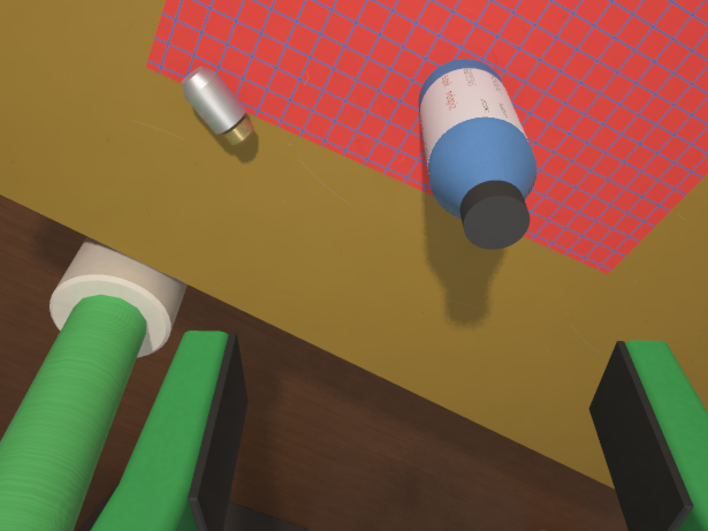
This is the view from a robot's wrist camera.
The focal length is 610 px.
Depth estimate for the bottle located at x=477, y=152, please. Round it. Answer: About 28 centimeters from the camera.
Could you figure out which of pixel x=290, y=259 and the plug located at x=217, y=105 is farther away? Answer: Pixel x=290, y=259, by depth.
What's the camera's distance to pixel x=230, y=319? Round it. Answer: I'd say 141 centimeters.
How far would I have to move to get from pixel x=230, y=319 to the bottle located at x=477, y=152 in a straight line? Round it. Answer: Close to 119 centimeters.
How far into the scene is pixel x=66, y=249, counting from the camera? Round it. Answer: That's 129 centimeters.
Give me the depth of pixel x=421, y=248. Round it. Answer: I'd estimate 45 centimeters.
